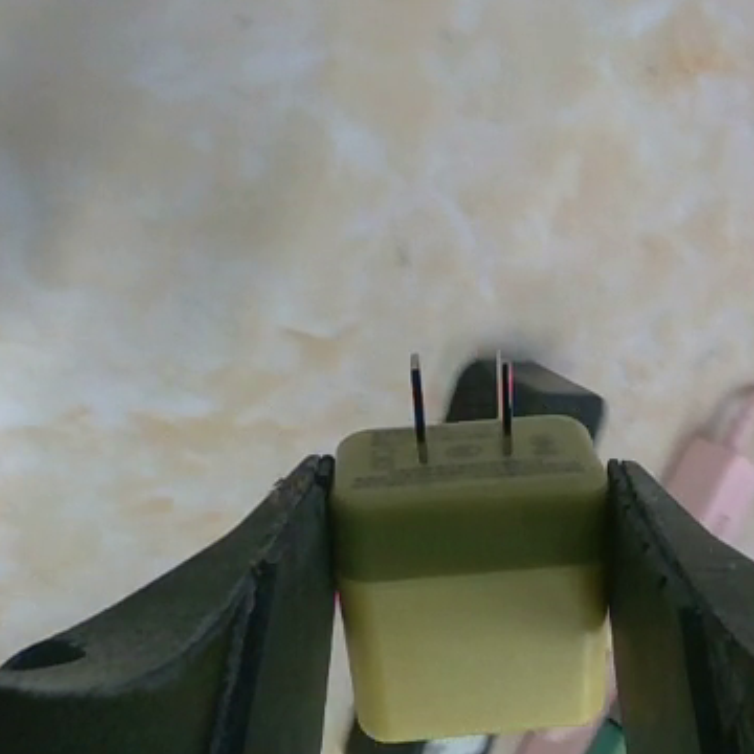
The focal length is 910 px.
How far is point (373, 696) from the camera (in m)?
0.137
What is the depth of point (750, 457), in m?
0.508
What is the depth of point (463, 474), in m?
0.129
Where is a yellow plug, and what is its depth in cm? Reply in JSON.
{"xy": [468, 503], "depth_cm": 12.5}
